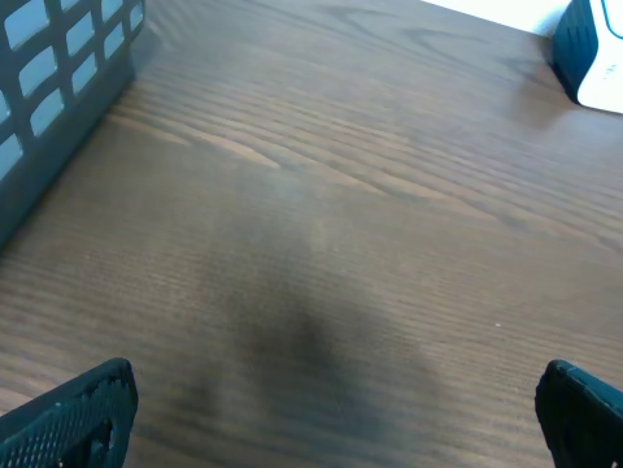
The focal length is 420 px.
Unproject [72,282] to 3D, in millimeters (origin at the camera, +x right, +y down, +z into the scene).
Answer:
(-117, 24, 212)

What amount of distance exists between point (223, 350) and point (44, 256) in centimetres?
10.3

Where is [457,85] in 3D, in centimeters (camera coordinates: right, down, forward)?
(13.8, -14.0, 39.0)

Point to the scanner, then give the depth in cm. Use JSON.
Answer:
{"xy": [615, 59], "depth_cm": 37.3}

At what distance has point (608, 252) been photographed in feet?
0.956

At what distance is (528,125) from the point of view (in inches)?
14.67

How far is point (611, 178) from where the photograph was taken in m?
0.346

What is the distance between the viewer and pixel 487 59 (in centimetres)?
43.6

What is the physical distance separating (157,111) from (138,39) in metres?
0.090

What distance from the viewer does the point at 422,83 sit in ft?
1.249

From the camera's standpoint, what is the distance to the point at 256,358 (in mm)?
204

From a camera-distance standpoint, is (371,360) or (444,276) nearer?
(371,360)

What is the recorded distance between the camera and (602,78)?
1.271 ft

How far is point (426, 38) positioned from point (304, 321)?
356 millimetres

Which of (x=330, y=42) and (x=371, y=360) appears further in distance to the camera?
(x=330, y=42)

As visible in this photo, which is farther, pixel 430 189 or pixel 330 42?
pixel 330 42

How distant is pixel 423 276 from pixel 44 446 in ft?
0.697

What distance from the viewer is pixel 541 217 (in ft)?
0.987
